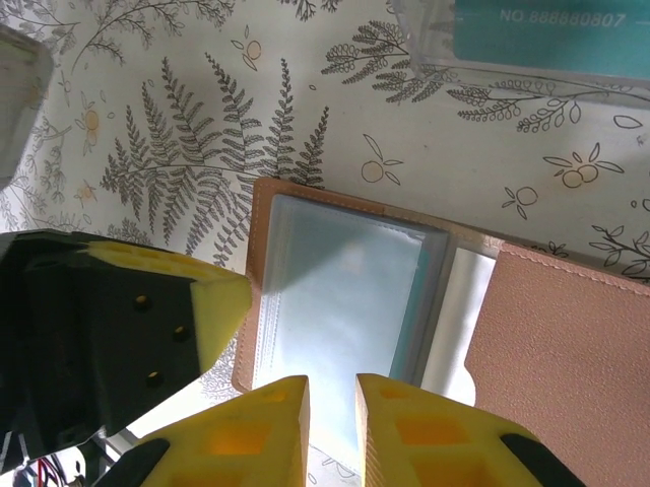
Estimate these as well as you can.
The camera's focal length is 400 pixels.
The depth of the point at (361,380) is 3.4 in.
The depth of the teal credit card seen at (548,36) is 4.2 in.
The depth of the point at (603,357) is 4.0 in.
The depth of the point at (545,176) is 4.6 in.
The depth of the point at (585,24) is 3.9 in.
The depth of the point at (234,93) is 6.8 in.
